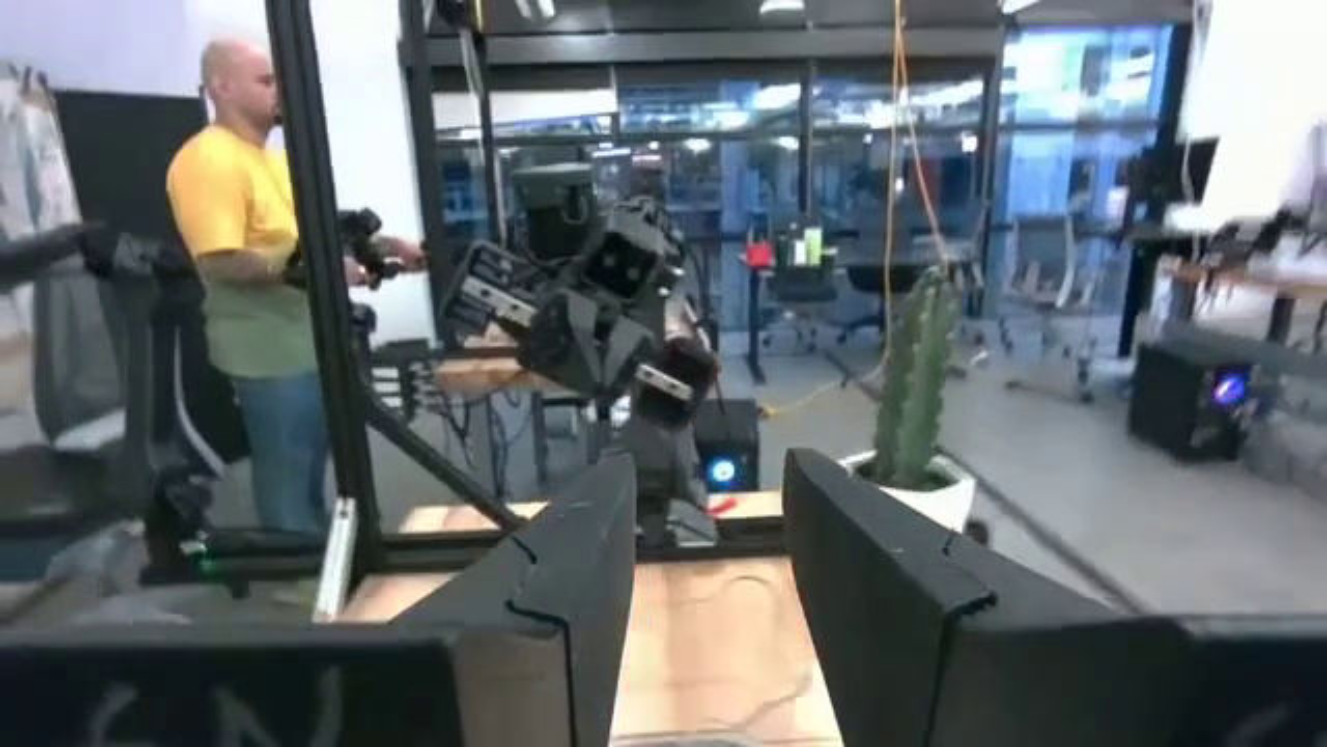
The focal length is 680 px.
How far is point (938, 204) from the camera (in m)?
4.852
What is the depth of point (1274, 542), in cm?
238.4
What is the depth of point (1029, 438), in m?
3.346
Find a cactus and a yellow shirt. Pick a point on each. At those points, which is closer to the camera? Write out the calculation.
Cactus: at (923, 324), depth ≈ 68.6 cm
Yellow shirt: at (229, 177), depth ≈ 169.7 cm
Comparison: 68.6 < 169.7
Answer: cactus
